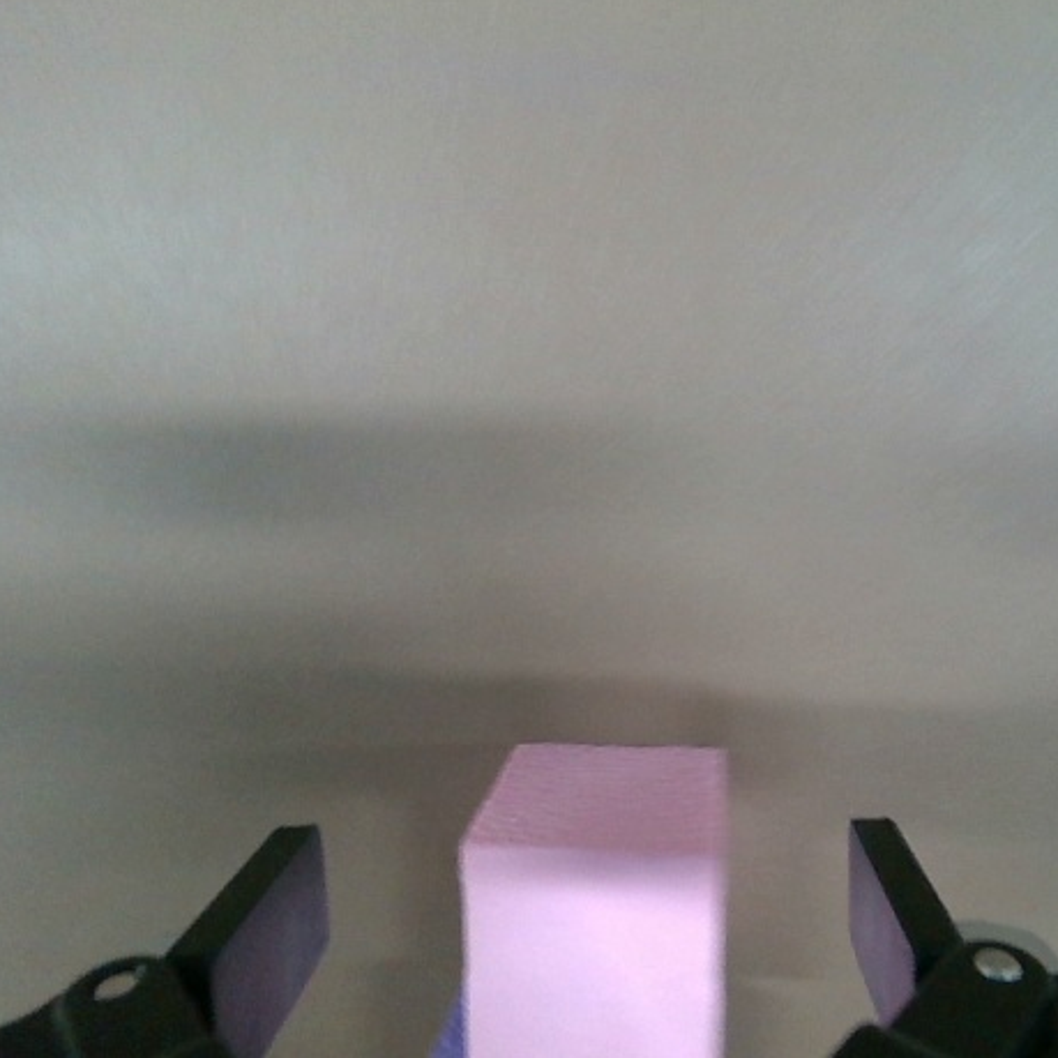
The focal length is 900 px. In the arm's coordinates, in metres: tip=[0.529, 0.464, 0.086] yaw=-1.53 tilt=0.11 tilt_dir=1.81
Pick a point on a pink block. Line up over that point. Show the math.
Pink block: pixel (593, 883)
Spot straight below the gripper: (641, 677)
Error right in the image ≈ -0.002 m
Error up in the image ≈ -0.019 m
Image right, in the arm's axes = (cos(yaw), sin(yaw)) = (cos(-1.53), sin(-1.53)) = (0.041, -0.999)
Image up, in the arm's axes = (-sin(yaw), cos(yaw)) = (0.999, 0.041)
Move = error right × image right + error up × image up = -0.002 × (0.041, -0.999) + (-0.019) × (0.999, 0.041) = (-0.019, 0.001) m
Target = tip + move = (0.529, 0.464) + (-0.019, 0.001) = (0.510, 0.465) m
Length of the move = √((-0.019)² + 0.001²) = 0.019 m
Already lined up (within 0.02 m)? 0.019 < 0.02, so yes
